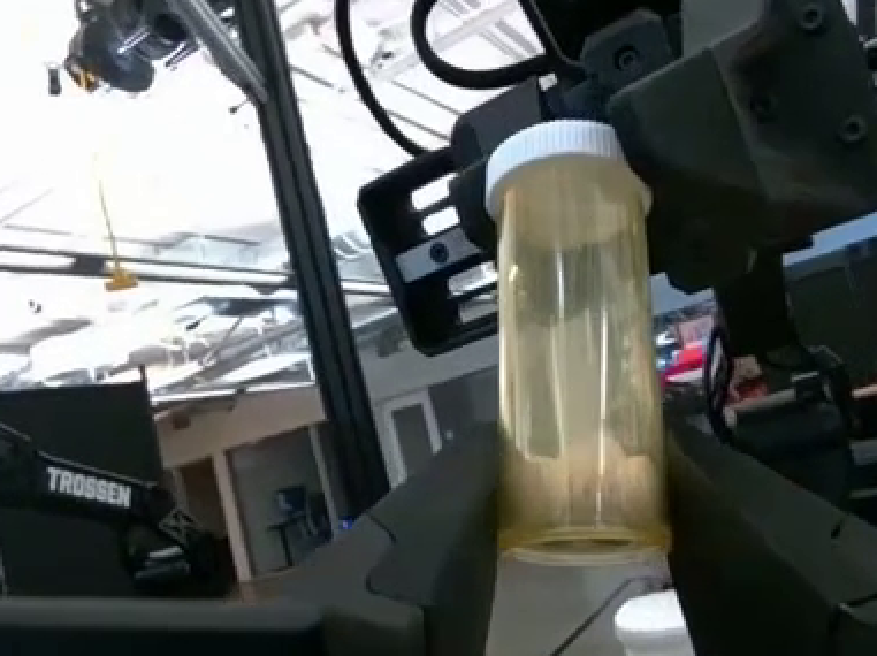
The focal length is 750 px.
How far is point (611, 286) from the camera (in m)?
0.107
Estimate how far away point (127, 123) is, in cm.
315.4
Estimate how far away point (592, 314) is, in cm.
10.4
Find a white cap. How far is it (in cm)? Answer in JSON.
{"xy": [569, 136], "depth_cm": 11.8}
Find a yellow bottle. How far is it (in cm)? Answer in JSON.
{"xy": [583, 505], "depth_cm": 9.2}
